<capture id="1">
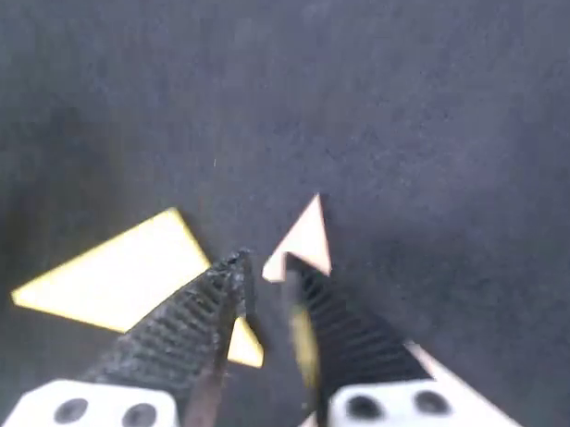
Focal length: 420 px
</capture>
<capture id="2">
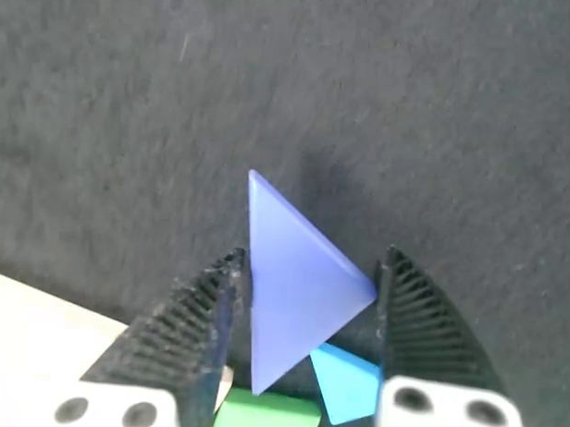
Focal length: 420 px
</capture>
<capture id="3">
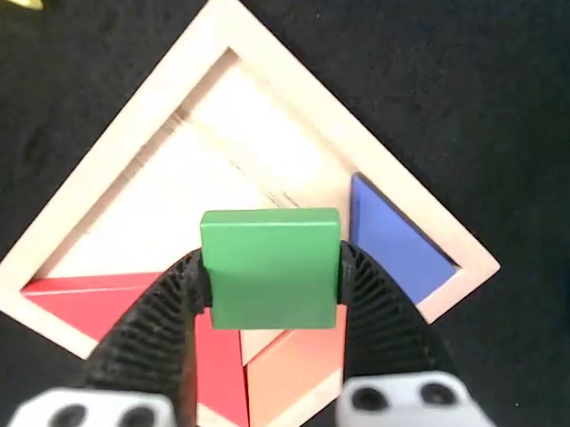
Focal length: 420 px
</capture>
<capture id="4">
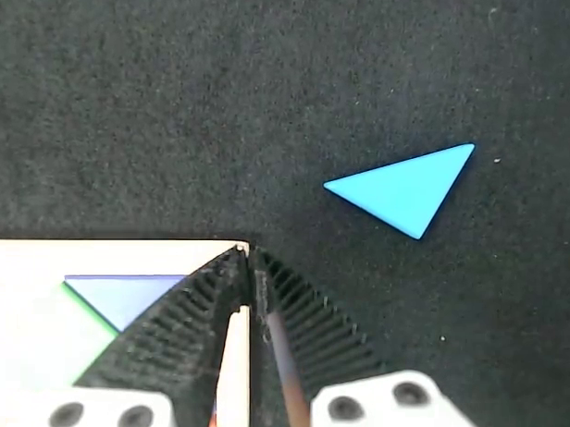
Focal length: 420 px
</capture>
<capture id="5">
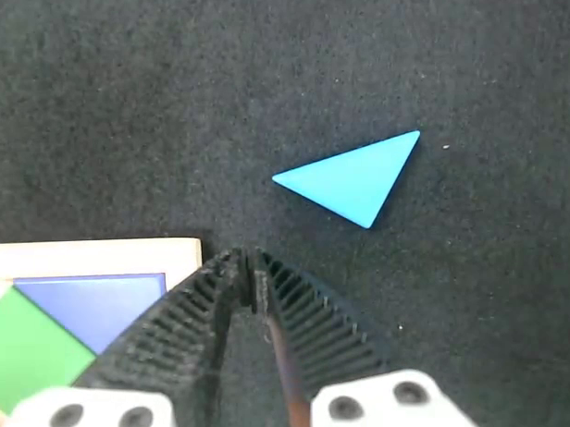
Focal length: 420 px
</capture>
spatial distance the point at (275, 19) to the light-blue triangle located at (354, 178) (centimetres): 5.6
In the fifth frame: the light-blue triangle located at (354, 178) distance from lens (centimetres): 13.4
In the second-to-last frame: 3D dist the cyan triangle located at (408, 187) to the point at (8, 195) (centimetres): 13.4
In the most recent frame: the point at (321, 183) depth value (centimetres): 13.5
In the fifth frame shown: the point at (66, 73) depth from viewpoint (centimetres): 13.4
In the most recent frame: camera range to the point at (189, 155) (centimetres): 13.8
